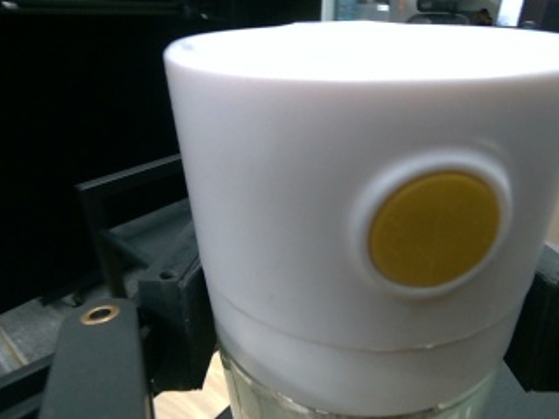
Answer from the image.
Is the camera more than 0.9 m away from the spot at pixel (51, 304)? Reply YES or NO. YES
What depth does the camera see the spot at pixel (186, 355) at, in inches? 2.8 in
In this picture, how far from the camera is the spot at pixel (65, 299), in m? 1.459 m
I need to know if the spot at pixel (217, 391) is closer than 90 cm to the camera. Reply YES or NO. YES
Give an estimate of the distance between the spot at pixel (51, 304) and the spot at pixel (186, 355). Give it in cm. 164.2 cm
